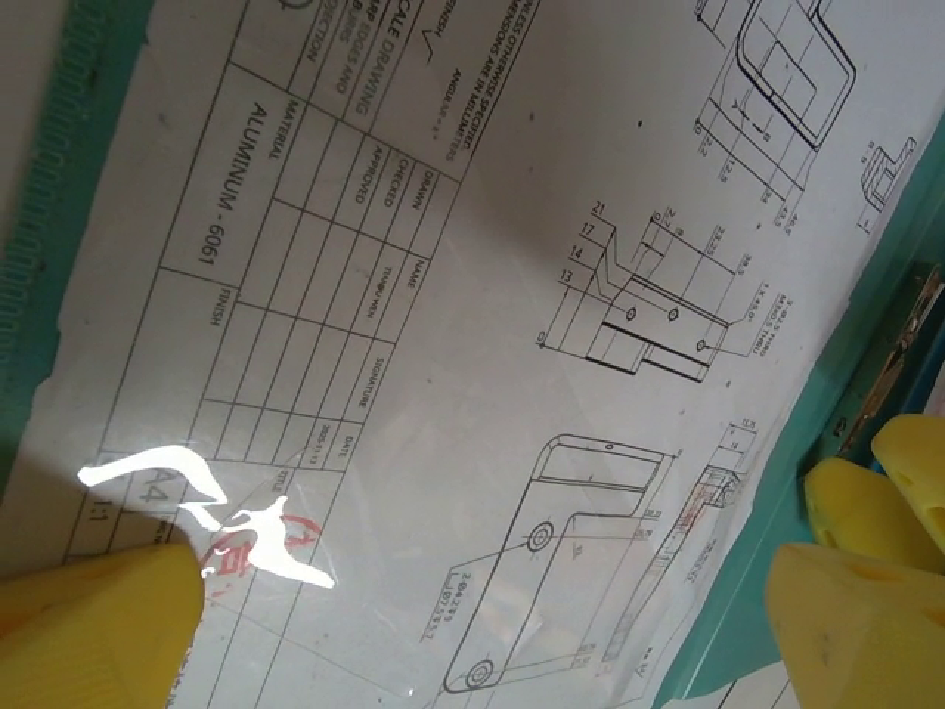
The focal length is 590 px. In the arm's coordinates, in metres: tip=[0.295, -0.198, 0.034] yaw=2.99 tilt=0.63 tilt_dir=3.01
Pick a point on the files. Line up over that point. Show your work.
Files: pixel (443, 296)
Where the gripper would land: (401, 491)
Offset right in the image ≈ 0.011 m
Offset up in the image ≈ 0.037 m
Image right, in the arm's axes = (cos(yaw), sin(yaw)) = (cos(2.99), sin(2.99)) = (-0.989, 0.151)
Image up, in the arm's axes = (-sin(yaw), cos(yaw)) = (-0.151, -0.989)
Move = offset right × image right + offset up × image up = 0.011 × (-0.989, 0.151) + 0.037 × (-0.151, -0.989) = (-0.016, -0.035) m
New position = tip + move = (0.295, -0.198) + (-0.016, -0.035) = (0.279, -0.233) m
Distance to move = √((-0.016)² + (-0.035)²) = 0.038 m
Lined up to begin with (within 0.02 m)? 0.038 ≥ 0.02, so no
